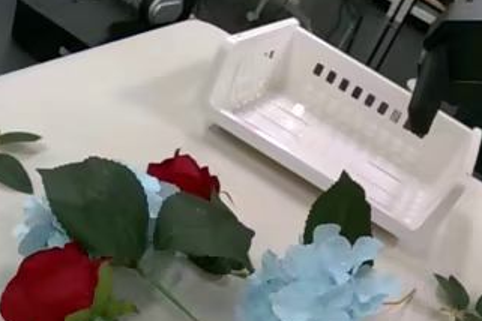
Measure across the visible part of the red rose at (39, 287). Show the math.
Actual size: about 4.9 cm
Edge pixels: (17, 274), (76, 310)
Apparent size = sqrt((76 - 17)^2 + (310 - 274)^2) = 69 px
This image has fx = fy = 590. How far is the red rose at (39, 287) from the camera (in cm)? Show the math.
Distance from the camera = focal length * actual size / apparent size = 590 * 4.9 / 69 = 41.9 cm
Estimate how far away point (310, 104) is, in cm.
100.2
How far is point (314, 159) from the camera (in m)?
0.864
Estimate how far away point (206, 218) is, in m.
0.523
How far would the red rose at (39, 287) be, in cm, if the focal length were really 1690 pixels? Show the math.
Distance from the camera = focal length * actual size / apparent size = 1690 * 4.9 / 69 = 120.0 cm
